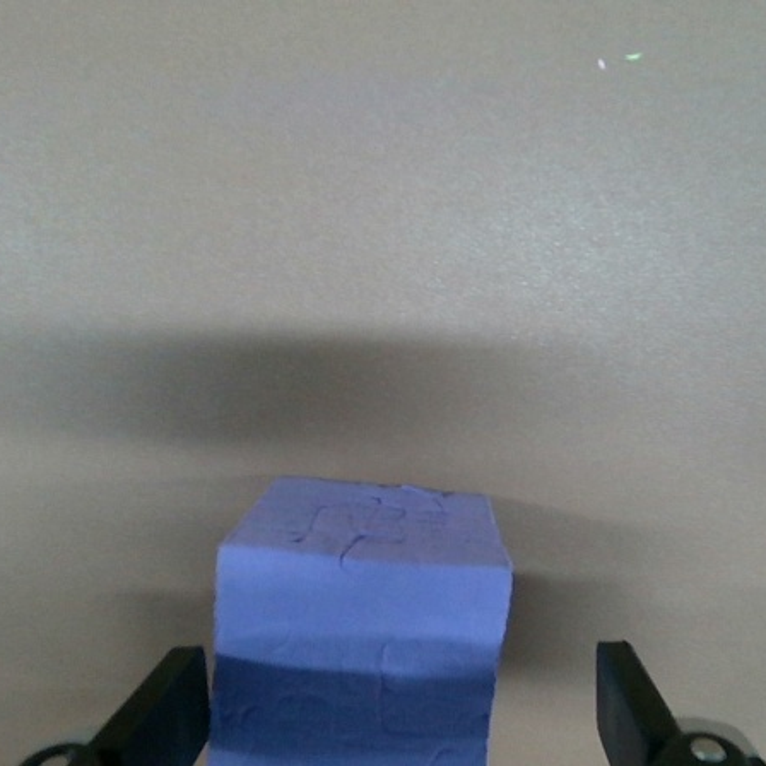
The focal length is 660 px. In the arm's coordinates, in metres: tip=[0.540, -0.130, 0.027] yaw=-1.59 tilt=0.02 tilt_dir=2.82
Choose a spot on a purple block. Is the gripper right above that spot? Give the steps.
Purple block: at (358, 618)
Spot straight below the gripper: (403, 653)
Gap right in the image ~ -0.006 m
Gap up in the image ~ 0.022 m
Image right, in the arm's axes = (cos(yaw), sin(yaw)) = (cos(-1.59), sin(-1.59)) = (-0.019, -1.000)
Image up, in the arm's axes = (-sin(yaw), cos(yaw)) = (1.000, -0.019)
Move = gap right * image right + gap up * image up = -0.006 * (-0.019, -1.000) + 0.022 * (1.000, -0.019) = (0.022, 0.006) m
Target = tip + move = (0.540, -0.130) + (0.022, 0.006) = (0.562, -0.124) m
Length of the move = sqrt(0.022**2 + 0.006**2) = 0.023 m
Lined up (within 0.02 m)? 0.023 >= 0.02, so no
